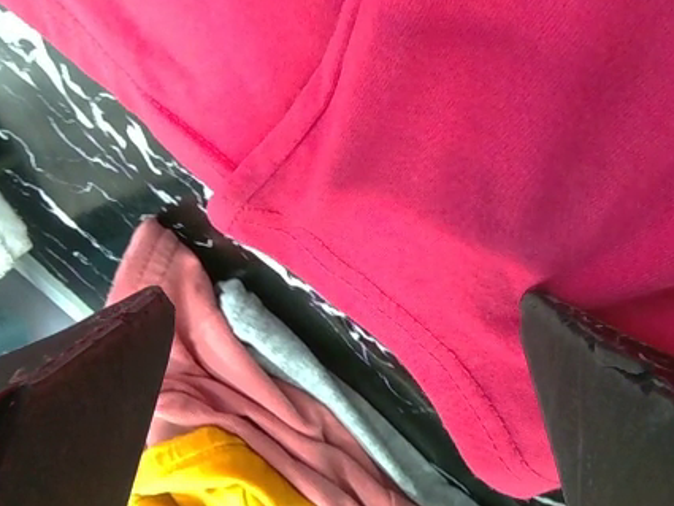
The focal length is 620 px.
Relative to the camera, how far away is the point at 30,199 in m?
0.352

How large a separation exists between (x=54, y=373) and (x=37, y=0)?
0.138 meters

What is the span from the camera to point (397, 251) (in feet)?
0.508

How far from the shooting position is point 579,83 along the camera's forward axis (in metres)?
0.104

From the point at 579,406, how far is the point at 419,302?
57 mm

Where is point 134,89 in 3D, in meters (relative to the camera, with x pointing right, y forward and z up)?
(-0.059, 0.179, 0.048)

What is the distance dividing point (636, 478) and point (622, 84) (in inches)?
2.46

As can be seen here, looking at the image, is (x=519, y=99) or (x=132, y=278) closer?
(x=519, y=99)

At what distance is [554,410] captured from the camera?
0.128 m

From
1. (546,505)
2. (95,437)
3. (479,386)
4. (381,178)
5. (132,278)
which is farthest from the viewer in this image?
(132,278)

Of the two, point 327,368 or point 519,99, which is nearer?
point 519,99

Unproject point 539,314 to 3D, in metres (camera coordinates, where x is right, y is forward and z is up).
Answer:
(0.044, 0.134, -0.013)

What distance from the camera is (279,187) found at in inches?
6.49

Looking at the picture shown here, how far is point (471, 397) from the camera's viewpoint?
0.563 ft

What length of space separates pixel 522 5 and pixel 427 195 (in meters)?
0.047

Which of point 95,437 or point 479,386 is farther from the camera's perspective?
point 479,386

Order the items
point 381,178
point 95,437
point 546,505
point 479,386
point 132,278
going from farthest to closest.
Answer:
point 132,278 > point 546,505 > point 479,386 > point 381,178 > point 95,437

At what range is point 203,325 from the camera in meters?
0.241

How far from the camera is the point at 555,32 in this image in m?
0.100

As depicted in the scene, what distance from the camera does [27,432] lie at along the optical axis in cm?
8.5

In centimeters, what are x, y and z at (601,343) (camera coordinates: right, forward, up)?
(4.5, 10.5, -1.5)

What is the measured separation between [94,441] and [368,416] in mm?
149

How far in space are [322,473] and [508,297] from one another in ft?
0.414
